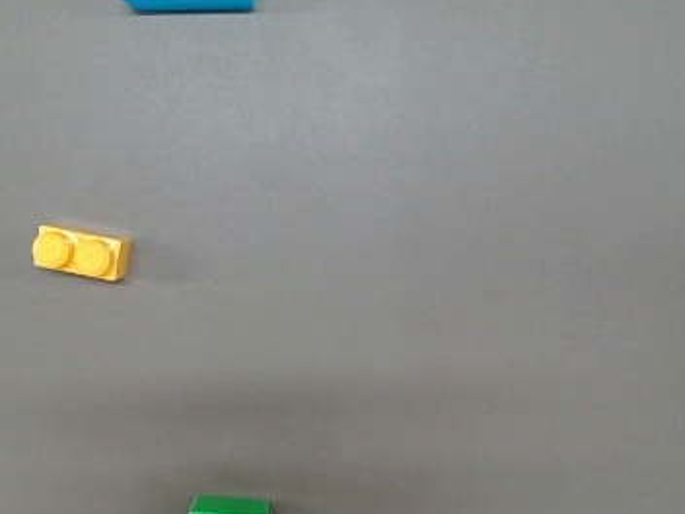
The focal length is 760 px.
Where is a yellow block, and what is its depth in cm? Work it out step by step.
Position in the image: (74, 252)
Edge pixels: (33, 244), (127, 261)
Apparent size = sqrt((127 - 33)**2 + (261 - 244)**2) = 96 px
Physical size ~ 6.9 cm
Depth = focal length * physical size / apparent size = 760 * 6.9 / 96 = 54.6 cm
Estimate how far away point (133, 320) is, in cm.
61.2
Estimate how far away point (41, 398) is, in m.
0.622
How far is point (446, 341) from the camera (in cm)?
61.4
